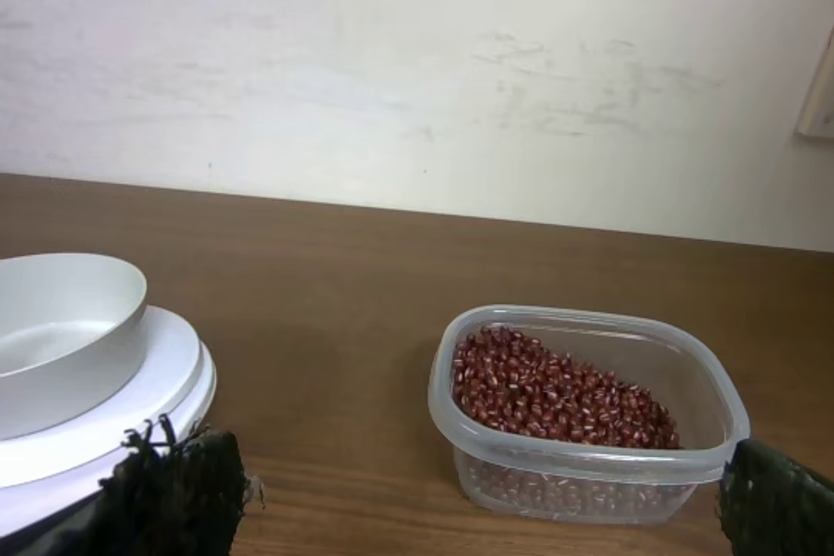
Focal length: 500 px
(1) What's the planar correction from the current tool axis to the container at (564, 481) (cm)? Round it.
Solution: Go 4 centimeters to the right and 12 centimeters down.
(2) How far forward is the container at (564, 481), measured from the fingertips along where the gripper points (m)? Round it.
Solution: 0.11 meters ahead.
